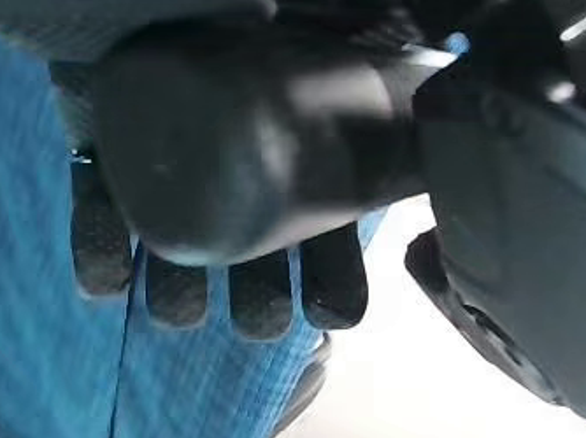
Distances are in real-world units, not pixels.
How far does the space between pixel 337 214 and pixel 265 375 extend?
0.164 metres

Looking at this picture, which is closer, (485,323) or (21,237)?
(485,323)

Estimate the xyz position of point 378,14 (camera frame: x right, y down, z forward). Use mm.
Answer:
(11, -28, 76)

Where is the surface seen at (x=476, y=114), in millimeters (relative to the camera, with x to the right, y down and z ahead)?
(20, -12, 63)

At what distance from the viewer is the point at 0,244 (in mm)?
347

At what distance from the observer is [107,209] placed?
119mm

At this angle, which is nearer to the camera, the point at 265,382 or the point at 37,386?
the point at 265,382

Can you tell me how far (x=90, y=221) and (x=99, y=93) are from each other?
53mm

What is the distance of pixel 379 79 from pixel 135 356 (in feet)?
0.756

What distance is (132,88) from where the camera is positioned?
0.231 feet

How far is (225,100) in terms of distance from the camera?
0.063 metres

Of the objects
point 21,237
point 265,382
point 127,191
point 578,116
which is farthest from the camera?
point 21,237

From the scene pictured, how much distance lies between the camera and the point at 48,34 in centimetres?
6.5

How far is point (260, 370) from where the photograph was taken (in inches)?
8.85

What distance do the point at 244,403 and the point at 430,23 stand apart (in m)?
0.197

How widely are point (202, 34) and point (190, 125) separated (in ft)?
0.037

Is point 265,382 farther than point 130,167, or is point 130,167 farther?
point 265,382

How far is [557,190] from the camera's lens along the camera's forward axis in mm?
58

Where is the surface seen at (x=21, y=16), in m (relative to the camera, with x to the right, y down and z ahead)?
(-0.031, -0.023, 0.058)

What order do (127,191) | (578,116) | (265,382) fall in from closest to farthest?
(578,116), (127,191), (265,382)

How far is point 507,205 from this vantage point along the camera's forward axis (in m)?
0.065

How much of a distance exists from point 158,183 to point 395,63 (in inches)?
1.61

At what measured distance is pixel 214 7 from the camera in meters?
0.062
